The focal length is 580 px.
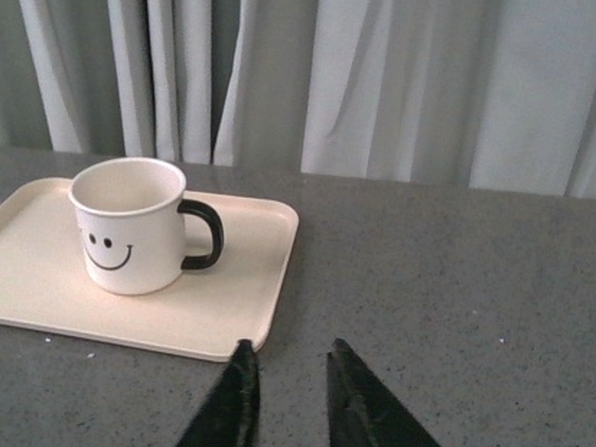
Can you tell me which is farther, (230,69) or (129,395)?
(230,69)

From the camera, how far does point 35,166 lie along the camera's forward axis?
2.219 feet

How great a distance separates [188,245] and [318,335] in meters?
0.17

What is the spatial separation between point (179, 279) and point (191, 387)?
126 millimetres

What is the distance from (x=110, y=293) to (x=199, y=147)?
0.26m

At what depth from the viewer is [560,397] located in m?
0.41

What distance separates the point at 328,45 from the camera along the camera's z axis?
58.4 centimetres

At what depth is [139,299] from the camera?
1.553 ft

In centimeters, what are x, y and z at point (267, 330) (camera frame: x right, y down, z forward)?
(-2.4, 8.4, 44.7)

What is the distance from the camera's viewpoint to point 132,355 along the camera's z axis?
42.2cm

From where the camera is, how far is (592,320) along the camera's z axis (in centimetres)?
48.6

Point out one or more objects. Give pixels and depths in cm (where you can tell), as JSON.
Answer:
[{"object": "plate", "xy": [2, 280], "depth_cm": 48.6}, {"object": "mug", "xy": [132, 225], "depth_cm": 42.9}, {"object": "handle", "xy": [199, 237]}]

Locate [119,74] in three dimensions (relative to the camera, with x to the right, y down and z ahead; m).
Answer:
(-0.204, -0.171, 0.641)

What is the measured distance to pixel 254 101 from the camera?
2.143 ft

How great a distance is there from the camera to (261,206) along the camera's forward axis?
60.0 centimetres

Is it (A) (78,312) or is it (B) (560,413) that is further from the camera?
(A) (78,312)

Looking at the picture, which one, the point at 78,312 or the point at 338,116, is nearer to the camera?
the point at 78,312

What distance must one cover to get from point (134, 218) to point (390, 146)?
1.086 feet
